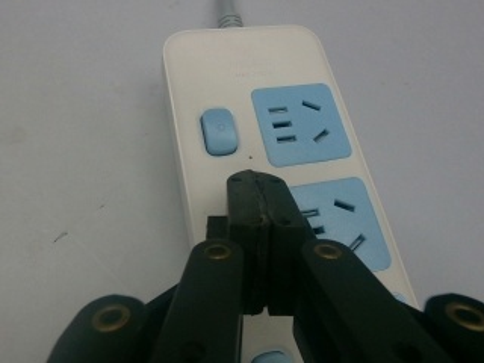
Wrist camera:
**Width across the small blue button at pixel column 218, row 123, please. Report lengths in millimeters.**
12 mm

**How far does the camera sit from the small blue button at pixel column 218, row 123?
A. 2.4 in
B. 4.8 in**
B. 4.8 in

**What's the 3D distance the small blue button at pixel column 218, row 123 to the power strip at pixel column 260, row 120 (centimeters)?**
1.7 cm

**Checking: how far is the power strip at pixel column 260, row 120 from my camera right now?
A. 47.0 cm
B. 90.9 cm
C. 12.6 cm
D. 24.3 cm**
C. 12.6 cm

